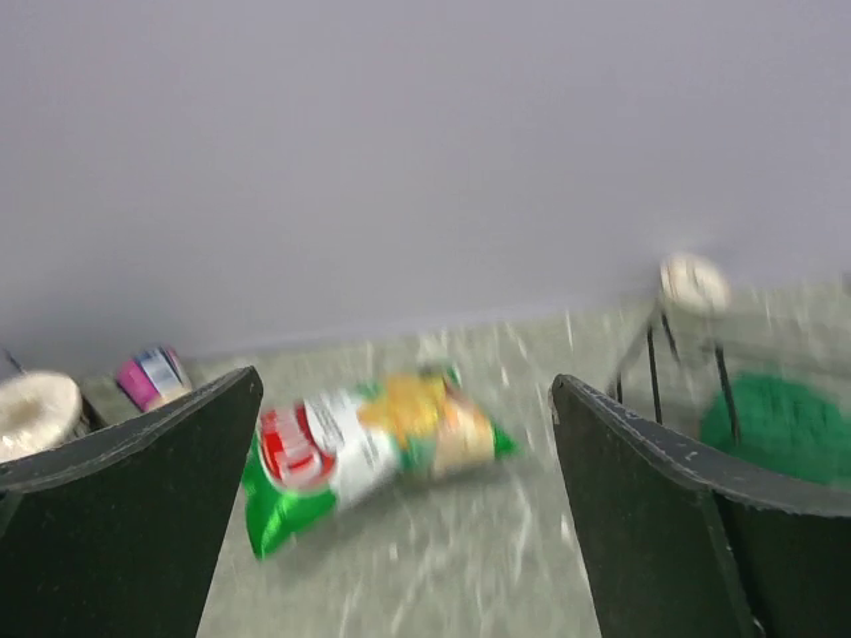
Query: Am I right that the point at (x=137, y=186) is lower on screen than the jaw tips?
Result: No.
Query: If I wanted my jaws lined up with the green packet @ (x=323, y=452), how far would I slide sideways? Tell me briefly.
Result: Taken left-right from the claw, the green packet @ (x=323, y=452) is located 8cm left.
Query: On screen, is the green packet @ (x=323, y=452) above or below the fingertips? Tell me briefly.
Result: In the picture, the green packet @ (x=323, y=452) is below the fingertips.
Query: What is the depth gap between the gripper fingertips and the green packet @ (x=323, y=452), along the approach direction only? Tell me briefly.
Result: The green packet @ (x=323, y=452) lies ahead of the gripper tips, along the gripper axis, by 12cm.
